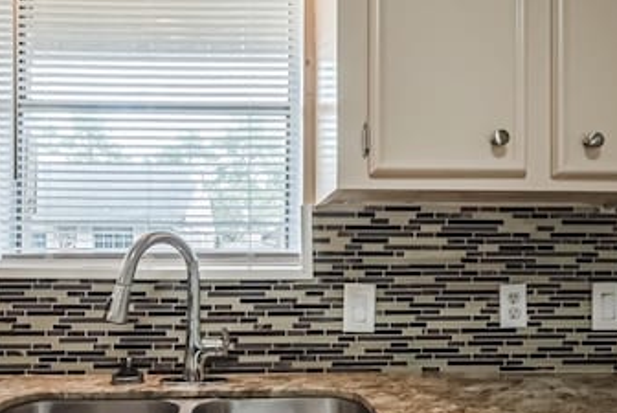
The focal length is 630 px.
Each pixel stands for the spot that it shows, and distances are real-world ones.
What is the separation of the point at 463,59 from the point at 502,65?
0.08 meters

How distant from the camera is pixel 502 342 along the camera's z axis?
171cm

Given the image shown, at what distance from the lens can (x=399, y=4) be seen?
1309mm

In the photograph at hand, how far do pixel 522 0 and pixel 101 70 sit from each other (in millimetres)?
1040

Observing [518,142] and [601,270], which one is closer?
[518,142]

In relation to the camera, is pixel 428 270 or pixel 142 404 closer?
pixel 142 404

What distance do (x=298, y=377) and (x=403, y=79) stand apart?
78 centimetres

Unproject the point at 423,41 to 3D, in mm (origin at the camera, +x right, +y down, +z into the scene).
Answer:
(233, -340, 1316)

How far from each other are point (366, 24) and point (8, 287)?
110cm

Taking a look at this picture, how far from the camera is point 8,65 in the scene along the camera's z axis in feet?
5.26

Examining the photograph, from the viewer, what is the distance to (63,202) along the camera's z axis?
1624 mm

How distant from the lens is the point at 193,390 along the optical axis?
55.9 inches

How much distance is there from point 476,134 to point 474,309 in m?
0.57

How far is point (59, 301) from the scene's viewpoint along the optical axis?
1.58 m

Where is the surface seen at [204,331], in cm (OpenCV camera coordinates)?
(-27, 33, 161)

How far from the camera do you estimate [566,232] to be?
1.73 metres

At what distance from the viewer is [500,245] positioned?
1.71m

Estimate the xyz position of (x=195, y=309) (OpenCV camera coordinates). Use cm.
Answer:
(-28, 25, 150)

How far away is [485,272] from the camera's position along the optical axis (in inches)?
67.1

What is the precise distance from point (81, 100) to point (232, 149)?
42 centimetres
